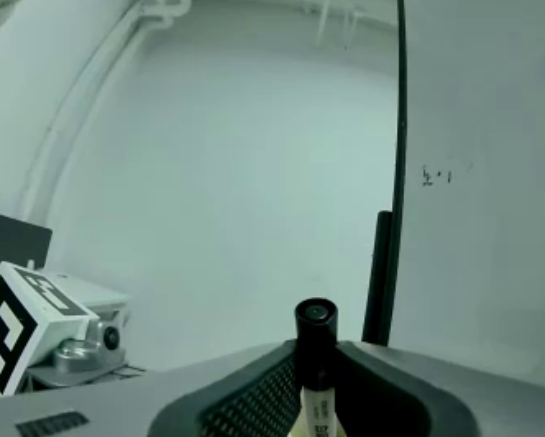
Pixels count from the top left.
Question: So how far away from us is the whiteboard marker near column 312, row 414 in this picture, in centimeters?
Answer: Roughly 10.4 centimeters.

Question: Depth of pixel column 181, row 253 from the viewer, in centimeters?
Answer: It's 161.7 centimeters away.

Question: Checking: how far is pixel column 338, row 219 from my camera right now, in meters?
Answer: About 1.628 meters from the camera.

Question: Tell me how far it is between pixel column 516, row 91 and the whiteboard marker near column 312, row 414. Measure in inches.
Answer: Around 9.5 inches.

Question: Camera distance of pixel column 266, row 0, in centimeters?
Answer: Roughly 191.2 centimeters.

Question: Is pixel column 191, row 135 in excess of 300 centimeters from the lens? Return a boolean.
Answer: False

